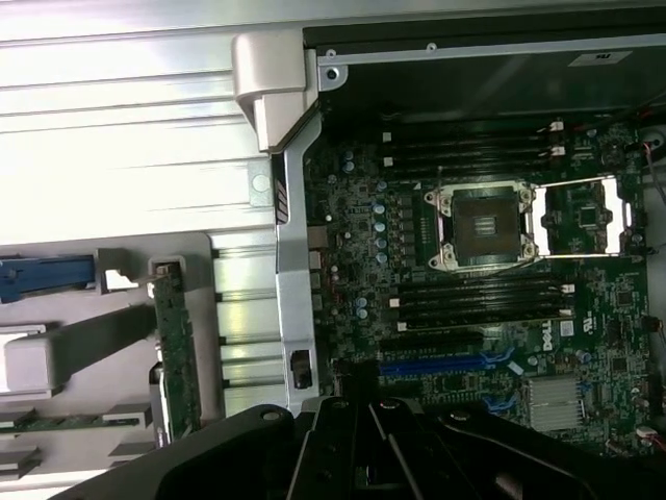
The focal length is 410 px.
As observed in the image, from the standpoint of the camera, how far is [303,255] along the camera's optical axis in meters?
0.209

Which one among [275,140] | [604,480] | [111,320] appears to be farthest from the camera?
[111,320]

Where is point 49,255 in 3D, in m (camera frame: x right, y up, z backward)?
(-0.252, -0.001, -0.361)

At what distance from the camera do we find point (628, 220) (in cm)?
29.9

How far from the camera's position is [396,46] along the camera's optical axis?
0.657 feet

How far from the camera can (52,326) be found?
363 millimetres

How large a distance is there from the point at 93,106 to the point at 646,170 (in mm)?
496

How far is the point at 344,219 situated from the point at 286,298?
0.161 meters

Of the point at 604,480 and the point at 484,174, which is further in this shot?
the point at 484,174

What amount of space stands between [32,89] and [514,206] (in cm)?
44.2

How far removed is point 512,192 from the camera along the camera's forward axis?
35.1cm

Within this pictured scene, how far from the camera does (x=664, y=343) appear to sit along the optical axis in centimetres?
36.0

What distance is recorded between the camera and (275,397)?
0.374 meters

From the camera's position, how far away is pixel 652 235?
14.15 inches

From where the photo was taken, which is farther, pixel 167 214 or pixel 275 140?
pixel 167 214

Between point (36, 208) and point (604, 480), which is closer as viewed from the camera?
point (604, 480)

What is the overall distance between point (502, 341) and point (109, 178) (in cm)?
37.9

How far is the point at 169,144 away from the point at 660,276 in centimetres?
45.9

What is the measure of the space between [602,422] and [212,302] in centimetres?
36.4

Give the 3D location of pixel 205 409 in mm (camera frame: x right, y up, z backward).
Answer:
(-114, -140, -369)

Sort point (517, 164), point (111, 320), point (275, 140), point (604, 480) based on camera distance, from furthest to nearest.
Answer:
1. point (517, 164)
2. point (111, 320)
3. point (275, 140)
4. point (604, 480)

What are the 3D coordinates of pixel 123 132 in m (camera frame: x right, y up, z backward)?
(-0.188, 0.110, -0.367)

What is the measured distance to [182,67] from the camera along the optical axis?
36.5 centimetres
